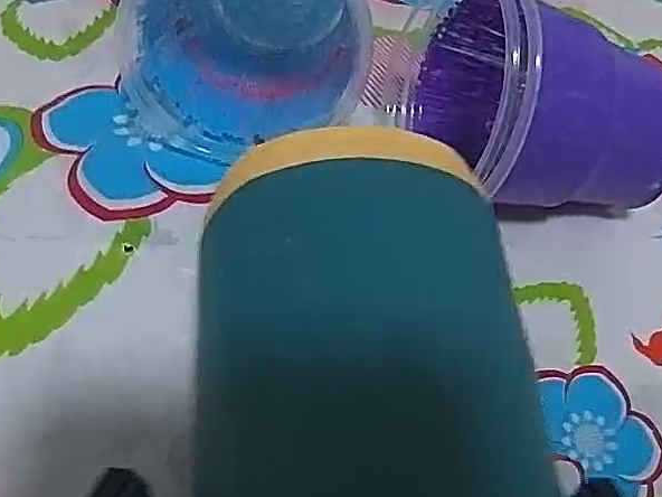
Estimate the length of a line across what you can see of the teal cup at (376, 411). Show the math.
Actual size ~ 5.9 cm
Edges: (194, 414), (542, 410)
Size in the image = sqrt((542 - 194)**2 + (414 - 410)**2) = 348 px
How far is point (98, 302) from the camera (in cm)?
17.3
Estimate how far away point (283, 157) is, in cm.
13.3
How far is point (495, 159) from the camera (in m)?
0.170
